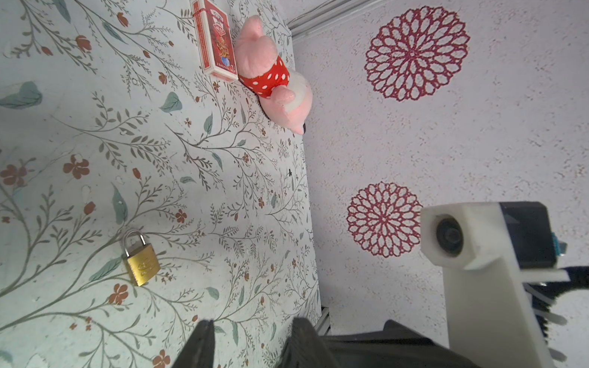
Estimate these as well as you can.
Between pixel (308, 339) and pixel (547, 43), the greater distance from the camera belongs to pixel (547, 43).
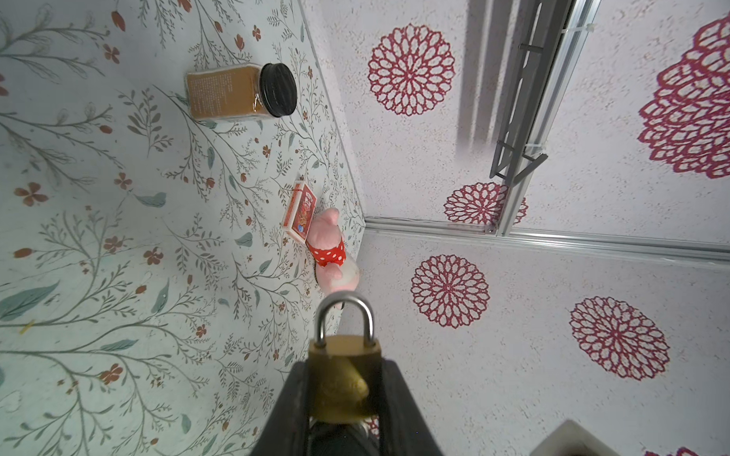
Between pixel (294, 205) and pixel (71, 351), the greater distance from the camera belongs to pixel (294, 205).
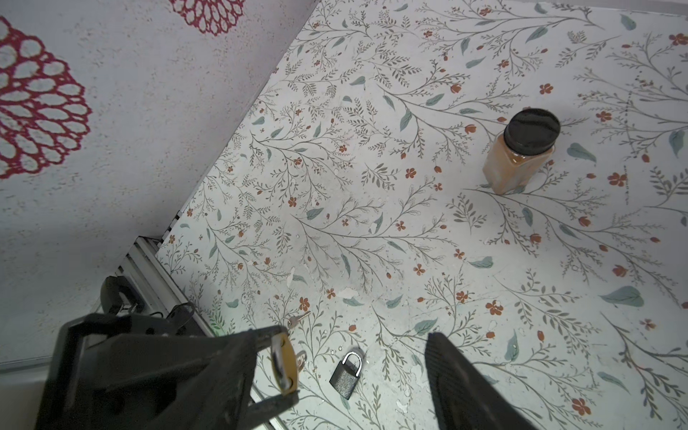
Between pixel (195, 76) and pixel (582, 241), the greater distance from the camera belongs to pixel (195, 76).
